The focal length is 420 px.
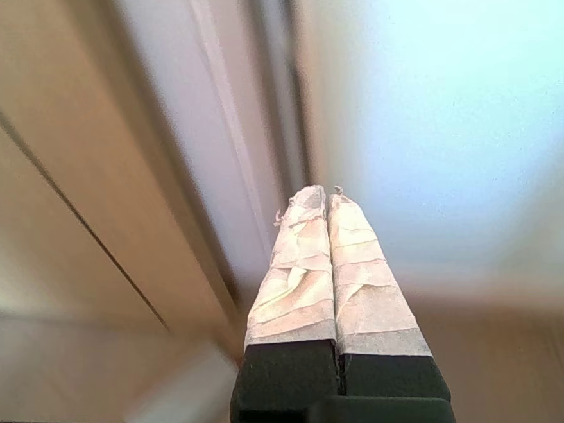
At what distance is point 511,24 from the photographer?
46.4 centimetres

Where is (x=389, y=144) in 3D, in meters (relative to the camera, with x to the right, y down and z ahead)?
(0.159, -0.100, 0.628)

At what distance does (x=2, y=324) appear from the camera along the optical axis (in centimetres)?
99.3

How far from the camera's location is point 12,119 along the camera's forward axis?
495 millimetres

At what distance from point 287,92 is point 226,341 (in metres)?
0.552

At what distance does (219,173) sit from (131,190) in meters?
0.157

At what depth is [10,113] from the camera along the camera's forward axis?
490 mm

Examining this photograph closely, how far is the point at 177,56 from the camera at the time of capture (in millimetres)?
515

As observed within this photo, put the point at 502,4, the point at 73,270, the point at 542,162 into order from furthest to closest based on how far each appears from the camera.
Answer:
1. the point at 73,270
2. the point at 542,162
3. the point at 502,4

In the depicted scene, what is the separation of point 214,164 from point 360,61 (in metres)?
0.265

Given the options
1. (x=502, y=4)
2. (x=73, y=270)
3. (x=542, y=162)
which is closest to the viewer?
(x=502, y=4)

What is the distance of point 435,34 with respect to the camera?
489 millimetres

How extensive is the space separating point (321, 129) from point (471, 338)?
1.771 ft

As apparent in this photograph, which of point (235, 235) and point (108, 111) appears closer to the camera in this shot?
point (108, 111)

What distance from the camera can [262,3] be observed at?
0.505 m

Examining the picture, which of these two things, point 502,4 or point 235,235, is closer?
point 502,4

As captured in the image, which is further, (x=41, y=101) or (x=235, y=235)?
(x=235, y=235)

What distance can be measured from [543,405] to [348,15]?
0.748 metres

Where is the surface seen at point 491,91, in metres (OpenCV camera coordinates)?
(0.264, -0.152, 0.532)

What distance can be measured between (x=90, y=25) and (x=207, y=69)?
0.142 metres

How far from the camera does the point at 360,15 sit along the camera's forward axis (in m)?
0.490

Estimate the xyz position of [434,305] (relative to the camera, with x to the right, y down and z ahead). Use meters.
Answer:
(0.326, 0.201, 0.895)

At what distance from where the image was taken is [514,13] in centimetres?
45.5
